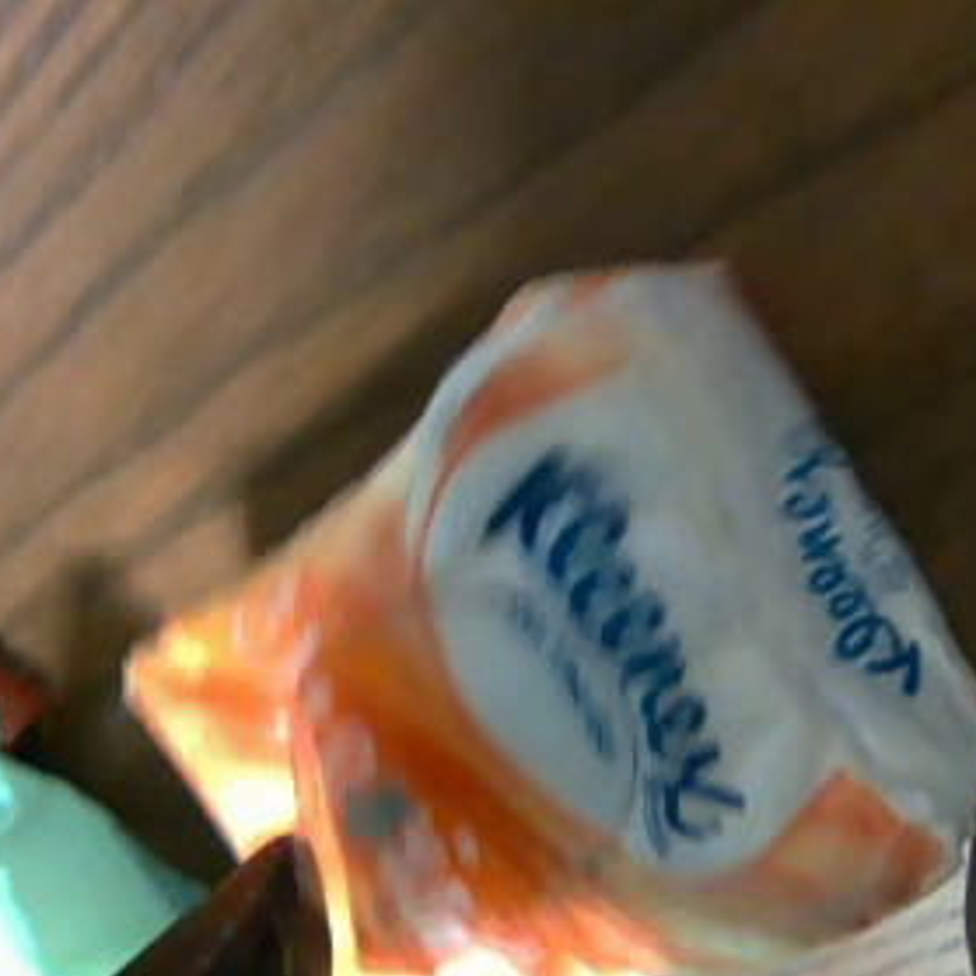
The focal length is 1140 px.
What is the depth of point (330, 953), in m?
0.097
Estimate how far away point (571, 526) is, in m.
0.080
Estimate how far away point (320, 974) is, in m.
0.093
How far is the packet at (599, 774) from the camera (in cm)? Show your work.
True size ≈ 4.5 cm
Edge pixels: (418, 423), (699, 967)
Size in the image = √((699 - 418)² + (967 - 423)²) = 612 px
Distance from the camera = focal length × true size / size in the image = 1140 × 4.5 / 612 = 8.4 cm
